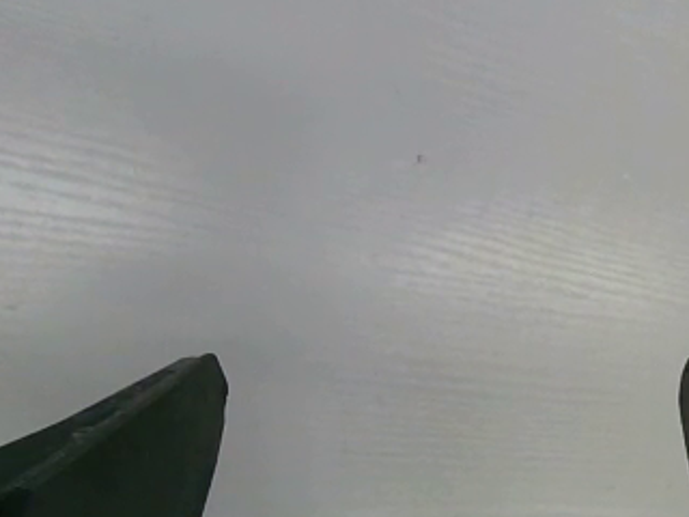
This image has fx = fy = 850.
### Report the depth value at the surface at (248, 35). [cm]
Around 26.8 centimetres.

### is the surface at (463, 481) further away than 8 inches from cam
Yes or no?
Yes.

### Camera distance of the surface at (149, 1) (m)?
Estimated at 0.261 metres.

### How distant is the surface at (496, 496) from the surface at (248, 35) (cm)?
Approximately 17.2 centimetres.

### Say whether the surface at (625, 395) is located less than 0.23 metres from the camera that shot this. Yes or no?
No.

